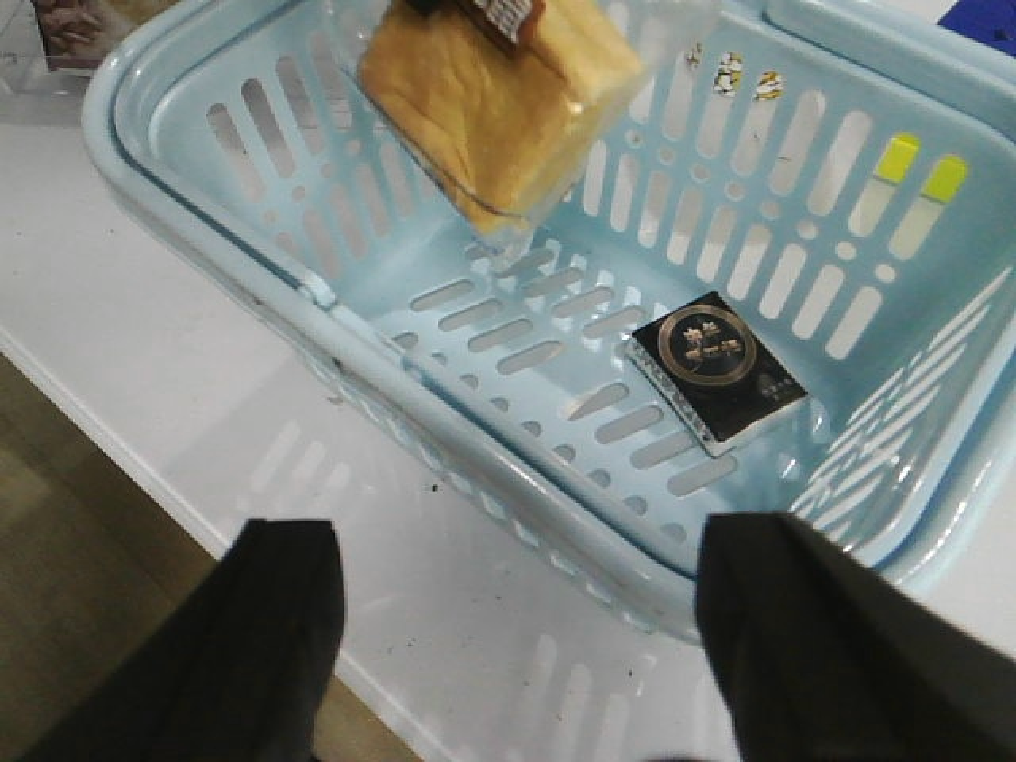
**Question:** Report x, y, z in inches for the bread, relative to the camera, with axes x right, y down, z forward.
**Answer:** 0.0, -3.0, 9.8

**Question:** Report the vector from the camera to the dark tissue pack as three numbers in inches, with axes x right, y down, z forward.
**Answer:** 3.9, -0.1, 15.4

